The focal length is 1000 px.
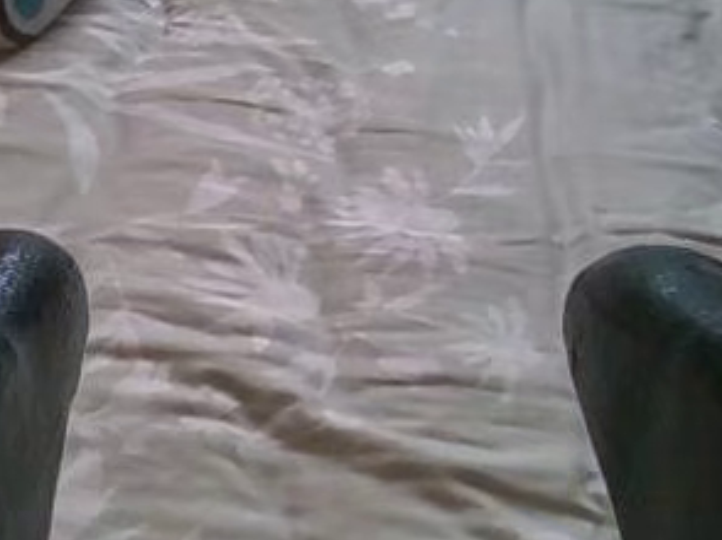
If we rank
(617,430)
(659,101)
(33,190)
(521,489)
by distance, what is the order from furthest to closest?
1. (659,101)
2. (33,190)
3. (521,489)
4. (617,430)

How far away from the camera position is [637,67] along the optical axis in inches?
29.29

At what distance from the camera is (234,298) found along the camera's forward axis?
531 mm

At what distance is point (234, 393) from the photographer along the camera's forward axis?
484 millimetres

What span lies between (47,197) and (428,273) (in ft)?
0.745

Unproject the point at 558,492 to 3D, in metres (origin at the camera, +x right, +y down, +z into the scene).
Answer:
(0.089, 0.102, 0.470)

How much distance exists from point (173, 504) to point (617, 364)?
14.43 inches

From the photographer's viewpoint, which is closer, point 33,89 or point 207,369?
point 207,369

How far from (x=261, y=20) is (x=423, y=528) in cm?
43.5

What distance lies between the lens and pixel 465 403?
50.1 centimetres

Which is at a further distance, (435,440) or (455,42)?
(455,42)

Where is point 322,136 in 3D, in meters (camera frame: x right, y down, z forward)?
(-0.027, -0.087, 0.644)

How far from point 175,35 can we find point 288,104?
11.4cm

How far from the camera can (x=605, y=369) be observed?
0.100m

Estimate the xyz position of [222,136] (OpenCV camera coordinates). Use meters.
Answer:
(-0.092, -0.086, 0.632)

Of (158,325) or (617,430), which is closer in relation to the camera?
(617,430)

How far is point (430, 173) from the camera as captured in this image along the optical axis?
0.630 metres

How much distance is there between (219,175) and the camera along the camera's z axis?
60.3cm

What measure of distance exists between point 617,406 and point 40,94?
0.604m

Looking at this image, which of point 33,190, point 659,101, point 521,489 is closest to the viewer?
point 521,489

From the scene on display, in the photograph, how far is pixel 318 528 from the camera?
437 mm

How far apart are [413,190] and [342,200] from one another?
1.82 inches

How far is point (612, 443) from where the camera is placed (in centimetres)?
10.0
